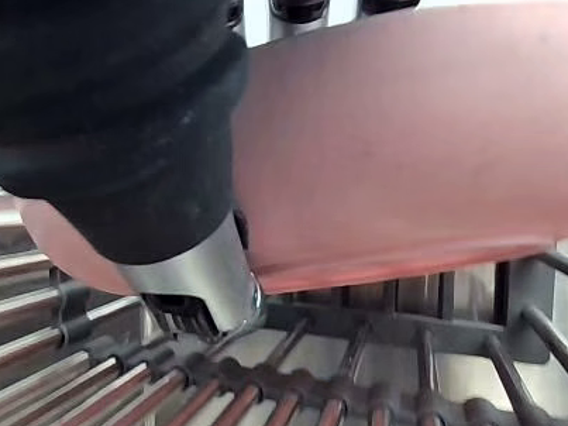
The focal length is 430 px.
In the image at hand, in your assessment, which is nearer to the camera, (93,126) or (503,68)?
(93,126)

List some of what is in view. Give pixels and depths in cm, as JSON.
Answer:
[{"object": "pink bowl", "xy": [467, 140], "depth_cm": 8.5}]

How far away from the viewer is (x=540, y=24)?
0.082 metres

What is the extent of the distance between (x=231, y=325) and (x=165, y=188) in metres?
0.045

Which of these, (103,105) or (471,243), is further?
(471,243)

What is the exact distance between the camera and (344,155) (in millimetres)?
88

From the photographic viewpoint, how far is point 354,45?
79 mm

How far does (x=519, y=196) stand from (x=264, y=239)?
2.08 inches

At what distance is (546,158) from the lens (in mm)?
89

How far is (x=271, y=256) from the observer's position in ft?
0.330

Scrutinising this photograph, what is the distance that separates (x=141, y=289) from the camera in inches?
3.19

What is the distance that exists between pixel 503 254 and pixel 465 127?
0.038 m

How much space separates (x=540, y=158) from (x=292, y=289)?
6.0 cm

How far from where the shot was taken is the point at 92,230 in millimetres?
63

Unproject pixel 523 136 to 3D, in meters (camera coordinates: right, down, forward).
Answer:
(0.044, -0.014, 0.086)

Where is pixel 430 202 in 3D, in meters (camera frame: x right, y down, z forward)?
(0.030, -0.002, 0.092)

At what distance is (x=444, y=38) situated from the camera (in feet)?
0.254

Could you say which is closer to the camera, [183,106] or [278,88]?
[183,106]
